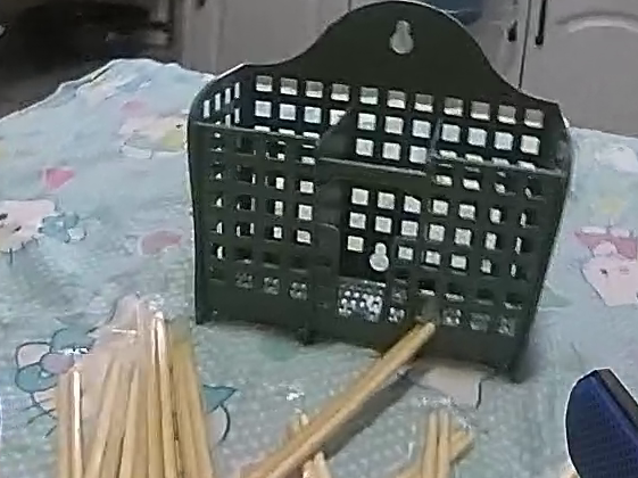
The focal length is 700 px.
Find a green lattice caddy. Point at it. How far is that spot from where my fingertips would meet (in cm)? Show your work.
Where the fingertips would meet: pixel (289, 375), depth ≈ 12.9 cm
Green lattice caddy: pixel (375, 182), depth ≈ 31.1 cm
Forward = object depth − fingertip depth = 31.1 − 12.9 = 18.2 cm
Right of the fingertips ≈ 4.0 cm
Down from the fingertips ≈ -3.7 cm
Total distance = √(forward² + right² + down²) = √(18.2² + 4.0² + (-3.7)²) = 19.0 cm
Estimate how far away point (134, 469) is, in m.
0.25
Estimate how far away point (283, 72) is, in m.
0.38
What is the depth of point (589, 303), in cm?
38.6
